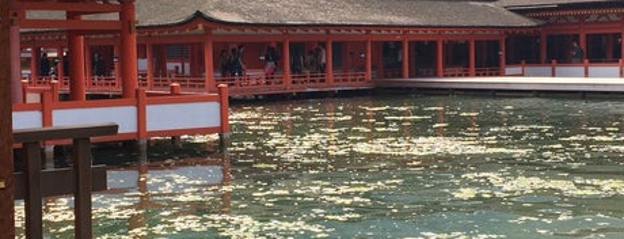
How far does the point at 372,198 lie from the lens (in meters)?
14.0

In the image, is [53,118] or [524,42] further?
[524,42]

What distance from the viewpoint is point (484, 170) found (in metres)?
16.6

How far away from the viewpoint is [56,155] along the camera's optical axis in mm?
19367

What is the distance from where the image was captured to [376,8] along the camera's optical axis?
41.3 m

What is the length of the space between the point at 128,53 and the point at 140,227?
28.7ft

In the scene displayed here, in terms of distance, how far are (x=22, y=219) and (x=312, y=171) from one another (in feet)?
17.8

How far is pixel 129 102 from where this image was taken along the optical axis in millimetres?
19067

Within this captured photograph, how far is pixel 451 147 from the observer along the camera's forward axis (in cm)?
2017

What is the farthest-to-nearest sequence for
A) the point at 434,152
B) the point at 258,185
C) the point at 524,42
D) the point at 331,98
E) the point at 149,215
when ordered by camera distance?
the point at 524,42, the point at 331,98, the point at 434,152, the point at 258,185, the point at 149,215

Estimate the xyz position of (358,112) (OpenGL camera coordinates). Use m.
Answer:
(1.31, 0.21, -30.32)

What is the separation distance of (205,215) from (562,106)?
20.2 m

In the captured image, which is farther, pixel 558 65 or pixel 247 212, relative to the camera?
pixel 558 65

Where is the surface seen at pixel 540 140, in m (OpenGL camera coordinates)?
(4.52, -0.41, -21.21)

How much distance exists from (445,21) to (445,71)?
296cm

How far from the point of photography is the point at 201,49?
126 ft

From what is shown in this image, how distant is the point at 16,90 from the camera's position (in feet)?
66.3

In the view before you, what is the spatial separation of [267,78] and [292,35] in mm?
1704

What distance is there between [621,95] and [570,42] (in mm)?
11085

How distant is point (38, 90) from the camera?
27.9 metres

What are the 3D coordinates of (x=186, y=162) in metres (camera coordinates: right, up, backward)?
(-2.13, -0.73, -18.44)

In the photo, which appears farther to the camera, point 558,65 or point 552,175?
point 558,65

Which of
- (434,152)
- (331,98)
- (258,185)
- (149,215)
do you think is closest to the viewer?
(149,215)
